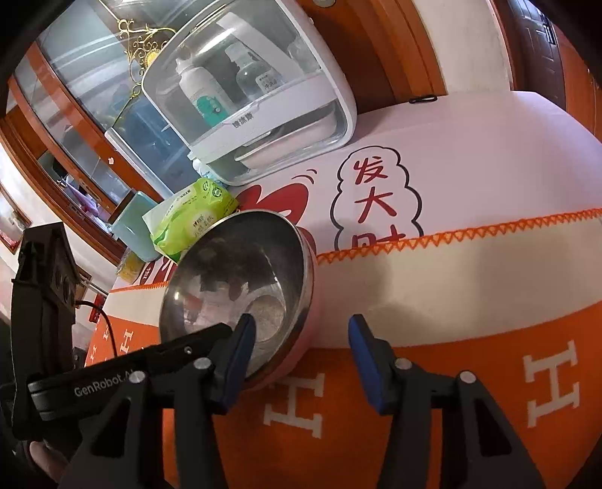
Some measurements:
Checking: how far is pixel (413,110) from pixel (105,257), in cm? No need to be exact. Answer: 154 cm.
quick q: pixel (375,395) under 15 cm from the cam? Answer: Yes.
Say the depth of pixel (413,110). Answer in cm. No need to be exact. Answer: 28 cm.
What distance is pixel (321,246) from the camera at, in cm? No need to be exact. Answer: 20 cm.
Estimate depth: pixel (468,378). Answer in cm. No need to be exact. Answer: 6 cm.
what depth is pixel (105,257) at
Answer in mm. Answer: 1001 mm.
